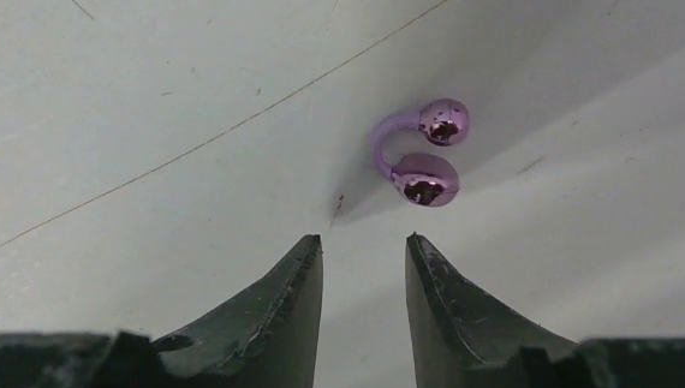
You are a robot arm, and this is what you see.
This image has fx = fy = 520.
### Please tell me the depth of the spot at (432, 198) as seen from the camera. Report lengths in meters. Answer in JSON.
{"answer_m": 0.147}

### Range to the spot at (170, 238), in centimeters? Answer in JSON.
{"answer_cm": 15.0}

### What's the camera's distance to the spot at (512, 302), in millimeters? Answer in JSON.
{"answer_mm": 217}

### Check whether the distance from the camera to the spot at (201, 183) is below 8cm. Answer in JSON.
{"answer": false}

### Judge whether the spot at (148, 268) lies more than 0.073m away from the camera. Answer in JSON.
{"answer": true}

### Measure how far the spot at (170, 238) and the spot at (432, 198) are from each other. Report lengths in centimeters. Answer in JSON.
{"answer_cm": 7.6}

